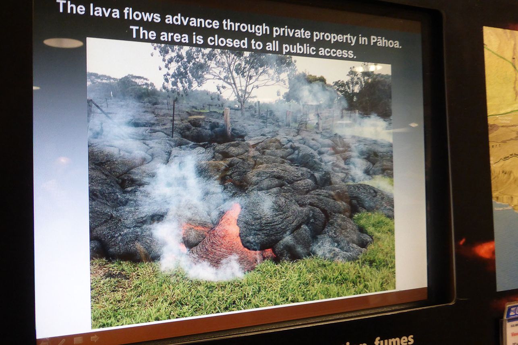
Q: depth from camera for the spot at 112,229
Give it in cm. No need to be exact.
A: I'd say 60cm.
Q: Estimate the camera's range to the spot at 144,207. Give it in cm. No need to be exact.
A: Estimated at 62cm.
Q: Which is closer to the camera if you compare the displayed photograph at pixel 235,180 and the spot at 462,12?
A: I'd say the displayed photograph at pixel 235,180.
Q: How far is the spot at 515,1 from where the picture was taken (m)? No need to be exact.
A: It's about 0.81m away.
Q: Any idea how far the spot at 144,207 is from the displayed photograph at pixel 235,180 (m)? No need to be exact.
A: Around 0.12m.
